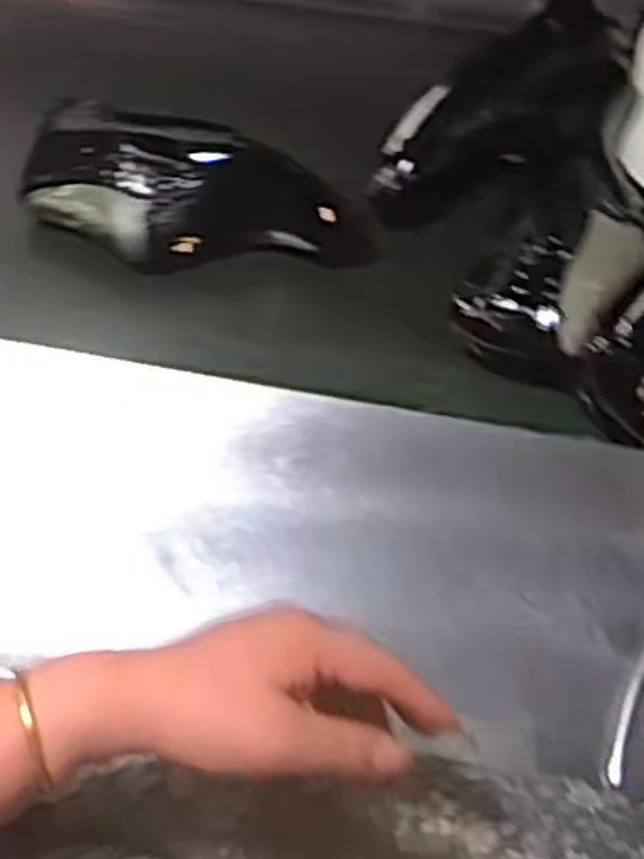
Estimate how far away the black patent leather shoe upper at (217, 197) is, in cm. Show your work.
Opposite edges: (19, 186), (375, 245)
Actual size ≈ 27.2 cm
Size in the image = √((375 - 19)² + (245 - 186)²) = 361 px
Focal length ≈ 1060 px
Distance from the camera = focal length · actual size / size in the image = 1060 · 27.2 / 361 = 79.9 cm
